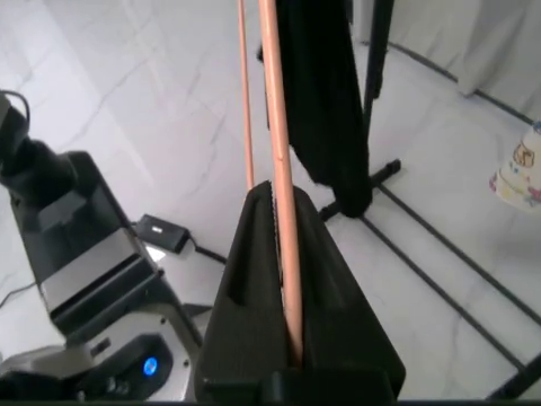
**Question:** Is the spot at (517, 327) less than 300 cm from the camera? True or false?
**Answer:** true

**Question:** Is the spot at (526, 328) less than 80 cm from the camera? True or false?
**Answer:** false

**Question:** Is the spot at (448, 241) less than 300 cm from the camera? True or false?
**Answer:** true

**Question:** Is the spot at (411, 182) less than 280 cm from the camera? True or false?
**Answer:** true

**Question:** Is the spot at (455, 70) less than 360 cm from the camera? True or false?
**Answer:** true

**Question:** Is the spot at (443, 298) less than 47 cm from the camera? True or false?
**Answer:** false

